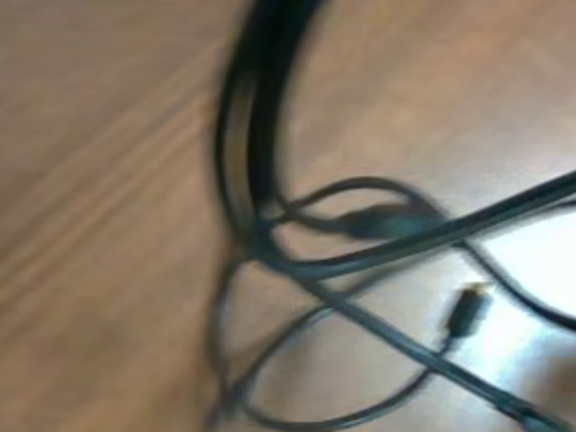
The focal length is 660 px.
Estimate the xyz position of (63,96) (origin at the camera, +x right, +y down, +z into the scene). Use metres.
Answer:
(-0.122, -0.065, 0.366)

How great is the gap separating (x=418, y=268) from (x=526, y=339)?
7.5 cm

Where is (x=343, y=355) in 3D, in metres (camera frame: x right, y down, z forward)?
(0.030, 0.075, 0.348)

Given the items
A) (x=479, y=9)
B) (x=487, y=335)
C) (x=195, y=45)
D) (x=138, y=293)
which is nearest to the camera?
(x=138, y=293)

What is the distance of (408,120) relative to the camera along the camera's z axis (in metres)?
0.41

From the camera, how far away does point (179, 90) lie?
0.38 m

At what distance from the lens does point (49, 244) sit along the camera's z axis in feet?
1.10

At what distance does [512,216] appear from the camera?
401 millimetres

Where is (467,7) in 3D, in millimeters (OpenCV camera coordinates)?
(120, -139, 451)

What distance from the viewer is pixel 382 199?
1.265 feet

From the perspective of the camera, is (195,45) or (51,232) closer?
(51,232)

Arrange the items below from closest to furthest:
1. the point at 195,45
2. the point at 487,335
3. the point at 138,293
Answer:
1. the point at 138,293
2. the point at 487,335
3. the point at 195,45

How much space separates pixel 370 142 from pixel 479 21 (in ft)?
0.42

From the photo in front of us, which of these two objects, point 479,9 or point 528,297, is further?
point 479,9

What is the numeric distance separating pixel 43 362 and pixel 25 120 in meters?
0.13

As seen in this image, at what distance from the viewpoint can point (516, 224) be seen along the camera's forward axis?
15.75 inches

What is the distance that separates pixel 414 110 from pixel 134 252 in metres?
0.19

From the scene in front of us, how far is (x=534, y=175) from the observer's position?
1.362 feet

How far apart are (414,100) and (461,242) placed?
0.309 feet

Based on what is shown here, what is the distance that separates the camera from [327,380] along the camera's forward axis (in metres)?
0.34

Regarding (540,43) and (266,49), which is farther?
(540,43)

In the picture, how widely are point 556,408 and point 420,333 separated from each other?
0.295 ft

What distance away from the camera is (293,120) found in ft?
1.28
